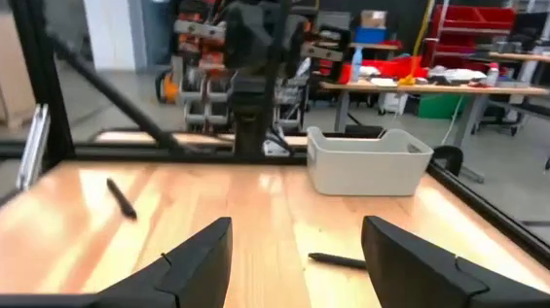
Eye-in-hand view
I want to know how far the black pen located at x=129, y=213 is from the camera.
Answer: 445 millimetres
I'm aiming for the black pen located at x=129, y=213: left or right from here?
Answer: left
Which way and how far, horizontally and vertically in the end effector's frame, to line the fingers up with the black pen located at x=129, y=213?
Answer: 205 millimetres left, 151 millimetres down
